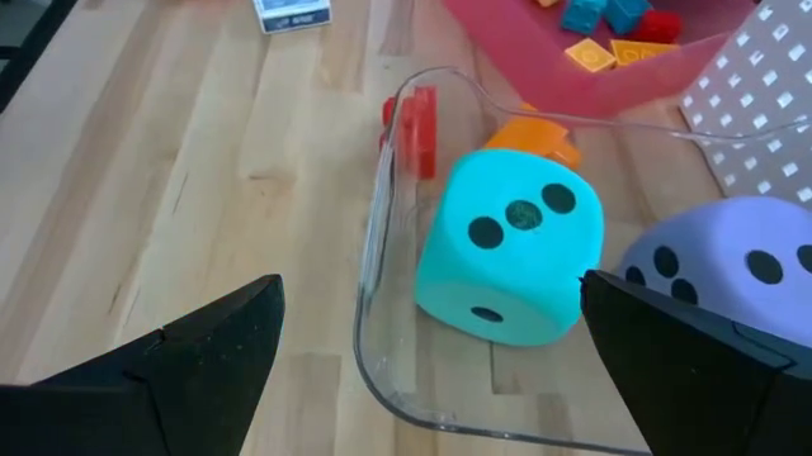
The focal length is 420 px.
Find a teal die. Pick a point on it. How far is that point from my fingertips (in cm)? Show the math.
Where the fingertips would meet: pixel (444, 296), depth ≈ 10.9 cm
Teal die: pixel (508, 247), depth ≈ 18.7 cm
Ahead = object depth - fingertip depth = 18.7 - 10.9 = 7.8 cm
Right of the fingertips ≈ 3.7 cm
Down from the fingertips ≈ -0.9 cm
Distance = √(ahead² + right² + down²) = √(7.8² + 3.7² + (-0.9)²) = 8.7 cm
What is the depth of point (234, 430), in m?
0.08
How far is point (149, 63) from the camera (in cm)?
34.8
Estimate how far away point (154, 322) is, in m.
0.24
